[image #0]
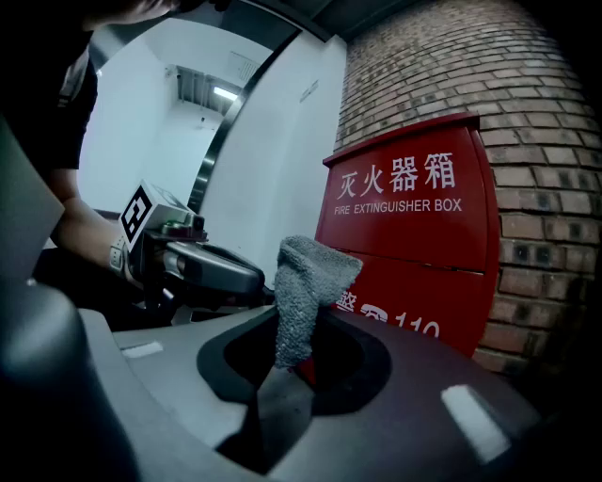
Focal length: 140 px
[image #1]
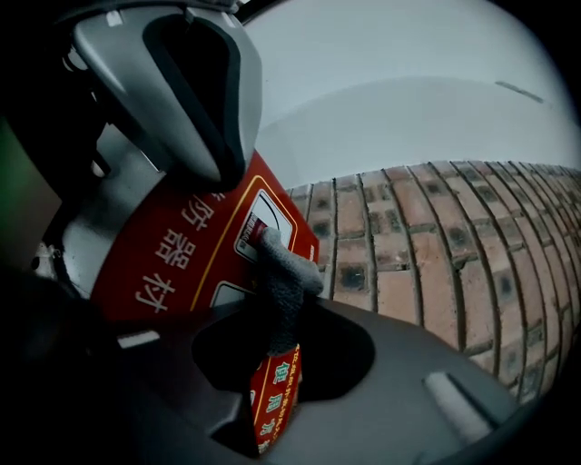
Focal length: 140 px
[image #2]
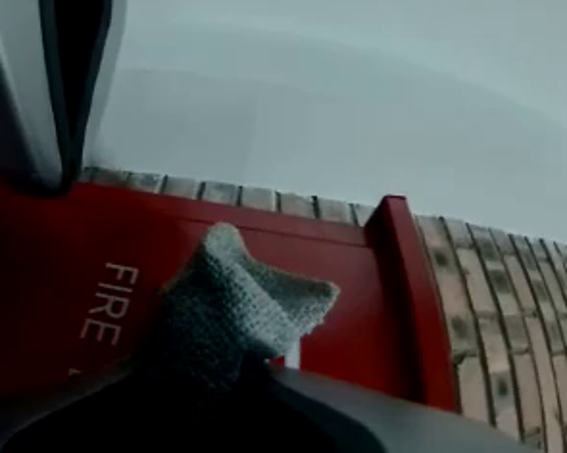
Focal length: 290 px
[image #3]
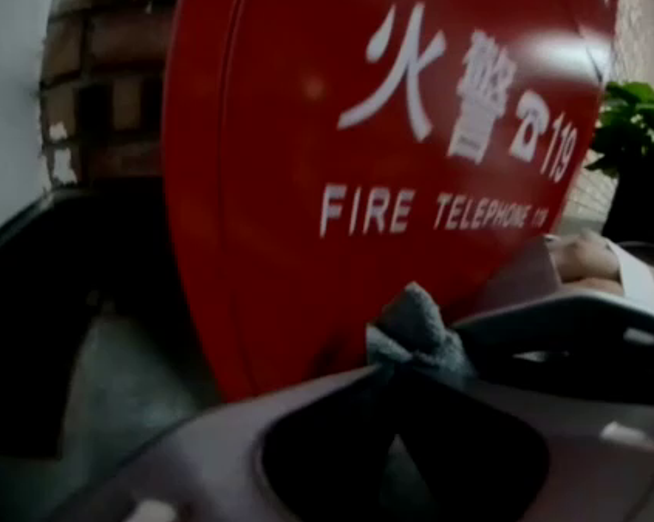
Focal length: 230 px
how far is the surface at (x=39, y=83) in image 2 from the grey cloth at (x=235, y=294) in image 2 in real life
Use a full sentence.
The direct distance between the grey cloth at (x=235, y=294) in image 2 and the surface at (x=39, y=83) in image 2 works out to 0.090 m.
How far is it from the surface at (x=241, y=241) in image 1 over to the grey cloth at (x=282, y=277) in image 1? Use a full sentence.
The grey cloth at (x=282, y=277) in image 1 lies at a distance from the surface at (x=241, y=241) in image 1 of about 0.038 m.
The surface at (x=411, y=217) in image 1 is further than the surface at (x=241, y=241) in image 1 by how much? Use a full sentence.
The depth of the surface at (x=411, y=217) in image 1 exceeds that of the surface at (x=241, y=241) in image 1 by 0.091 m.
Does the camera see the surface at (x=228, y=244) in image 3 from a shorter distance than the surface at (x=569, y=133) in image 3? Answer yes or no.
yes
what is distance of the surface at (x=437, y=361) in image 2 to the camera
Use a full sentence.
The estimated depth of the surface at (x=437, y=361) in image 2 from the camera is 0.126 m.
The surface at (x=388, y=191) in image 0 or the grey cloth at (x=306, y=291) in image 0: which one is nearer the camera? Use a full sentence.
The surface at (x=388, y=191) in image 0 and the grey cloth at (x=306, y=291) in image 0 differ in depth, and the closer of them is the grey cloth at (x=306, y=291) in image 0.
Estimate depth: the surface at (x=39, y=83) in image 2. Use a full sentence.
The distance between the camera and the surface at (x=39, y=83) in image 2 comes out to 0.054 m.
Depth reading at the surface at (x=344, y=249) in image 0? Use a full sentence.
The surface at (x=344, y=249) in image 0 has a depth from the camera of 0.272 m.
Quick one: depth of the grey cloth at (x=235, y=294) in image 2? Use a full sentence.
Relative to the camera, the grey cloth at (x=235, y=294) in image 2 sits at a depth of 0.096 m.
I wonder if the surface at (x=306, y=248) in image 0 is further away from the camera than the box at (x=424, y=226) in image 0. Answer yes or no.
no
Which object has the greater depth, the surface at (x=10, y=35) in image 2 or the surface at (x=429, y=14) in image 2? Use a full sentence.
Of the surface at (x=10, y=35) in image 2 and the surface at (x=429, y=14) in image 2, the more remote from the camera is the surface at (x=429, y=14) in image 2.
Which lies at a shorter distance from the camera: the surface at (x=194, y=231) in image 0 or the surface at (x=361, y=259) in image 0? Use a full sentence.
The surface at (x=194, y=231) in image 0 and the surface at (x=361, y=259) in image 0 differ in depth, and the closer of them is the surface at (x=194, y=231) in image 0.
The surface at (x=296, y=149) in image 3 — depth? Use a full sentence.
The surface at (x=296, y=149) in image 3 has a depth from the camera of 0.073 m.
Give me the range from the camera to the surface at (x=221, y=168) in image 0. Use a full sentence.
The distance between the camera and the surface at (x=221, y=168) in image 0 comes out to 0.549 m.
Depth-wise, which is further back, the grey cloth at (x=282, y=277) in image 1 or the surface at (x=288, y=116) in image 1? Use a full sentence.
Comparing the surface at (x=288, y=116) in image 1 and the grey cloth at (x=282, y=277) in image 1, the more distant object is the surface at (x=288, y=116) in image 1.
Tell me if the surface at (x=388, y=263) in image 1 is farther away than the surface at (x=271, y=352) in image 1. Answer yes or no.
yes
